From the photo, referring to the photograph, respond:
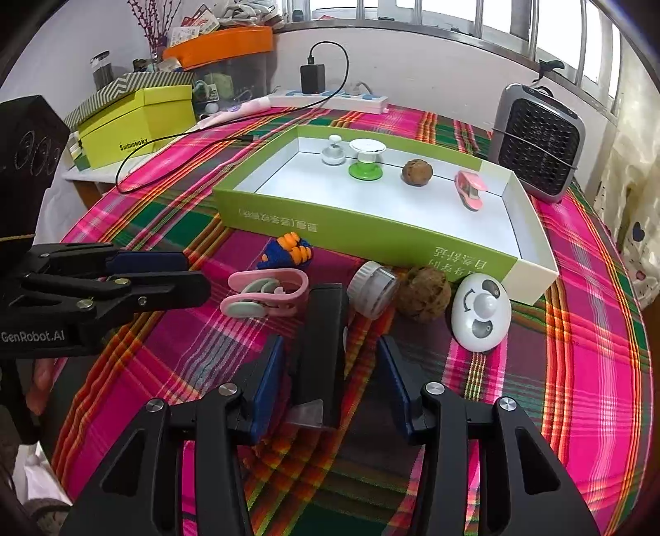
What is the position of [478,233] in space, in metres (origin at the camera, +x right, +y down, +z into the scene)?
(0.123, -0.035, 0.179)

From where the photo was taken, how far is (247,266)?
0.162 meters

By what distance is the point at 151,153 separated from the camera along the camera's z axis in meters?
0.338

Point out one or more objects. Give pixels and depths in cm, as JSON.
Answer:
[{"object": "black block", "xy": [319, 351], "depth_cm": 9.9}, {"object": "brown ball", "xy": [422, 292], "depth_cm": 11.9}, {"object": "pink clip", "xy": [264, 292], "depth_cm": 12.8}, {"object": "tray", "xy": [371, 235], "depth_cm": 14.4}, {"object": "egg-shaped gadget", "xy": [480, 313], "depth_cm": 11.5}]

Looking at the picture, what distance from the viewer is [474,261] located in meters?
0.129

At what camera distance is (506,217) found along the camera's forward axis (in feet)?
0.639

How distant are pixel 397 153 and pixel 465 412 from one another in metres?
0.239

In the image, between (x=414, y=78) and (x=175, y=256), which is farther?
(x=414, y=78)

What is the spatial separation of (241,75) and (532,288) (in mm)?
683

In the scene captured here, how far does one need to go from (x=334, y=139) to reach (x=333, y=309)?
7.27 inches

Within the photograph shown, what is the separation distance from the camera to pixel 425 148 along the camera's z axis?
21.6 centimetres

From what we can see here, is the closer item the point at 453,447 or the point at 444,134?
the point at 453,447

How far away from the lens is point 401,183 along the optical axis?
0.726ft

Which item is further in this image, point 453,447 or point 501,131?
point 501,131

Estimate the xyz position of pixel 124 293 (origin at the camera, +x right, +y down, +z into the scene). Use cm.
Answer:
(-8.5, 0.7, 8.0)

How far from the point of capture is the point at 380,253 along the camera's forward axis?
153 millimetres

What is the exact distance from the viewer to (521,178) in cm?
22.0

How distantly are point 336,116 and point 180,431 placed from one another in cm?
45.2
